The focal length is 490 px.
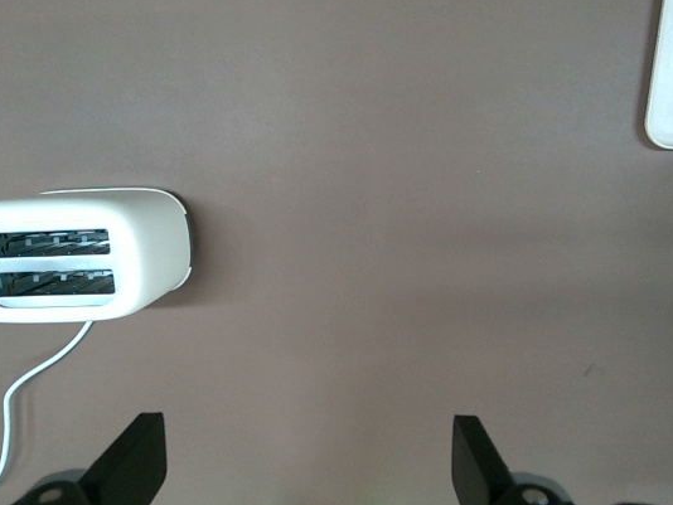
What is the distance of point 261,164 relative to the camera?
2.041ft

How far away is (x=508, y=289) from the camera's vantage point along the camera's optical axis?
2.100 feet

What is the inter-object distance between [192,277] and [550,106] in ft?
1.66

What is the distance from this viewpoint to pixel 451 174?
0.62 metres

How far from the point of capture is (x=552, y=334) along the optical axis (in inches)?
25.56

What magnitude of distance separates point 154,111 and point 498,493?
615 millimetres

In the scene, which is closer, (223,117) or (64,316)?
(64,316)

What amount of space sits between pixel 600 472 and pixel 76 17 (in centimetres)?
92.2

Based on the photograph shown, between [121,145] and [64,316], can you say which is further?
[121,145]

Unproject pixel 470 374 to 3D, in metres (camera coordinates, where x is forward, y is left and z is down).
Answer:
(0.663, -0.183, 0.167)

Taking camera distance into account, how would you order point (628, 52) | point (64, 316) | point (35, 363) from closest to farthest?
point (64, 316), point (628, 52), point (35, 363)

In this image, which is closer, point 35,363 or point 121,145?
point 121,145

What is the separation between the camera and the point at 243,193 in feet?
2.06

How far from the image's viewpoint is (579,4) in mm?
577

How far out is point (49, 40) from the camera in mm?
604

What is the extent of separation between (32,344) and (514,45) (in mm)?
747

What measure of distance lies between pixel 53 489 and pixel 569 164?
2.090 feet

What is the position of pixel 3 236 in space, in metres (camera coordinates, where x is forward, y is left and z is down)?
(0.506, 0.347, -0.017)

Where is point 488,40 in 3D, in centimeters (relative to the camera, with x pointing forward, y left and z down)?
(58.7, -18.3, -25.5)

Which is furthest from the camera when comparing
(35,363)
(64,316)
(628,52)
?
(35,363)

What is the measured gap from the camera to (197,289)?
2.145 feet

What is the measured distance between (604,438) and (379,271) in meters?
0.40

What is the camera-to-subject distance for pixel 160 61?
60.4cm
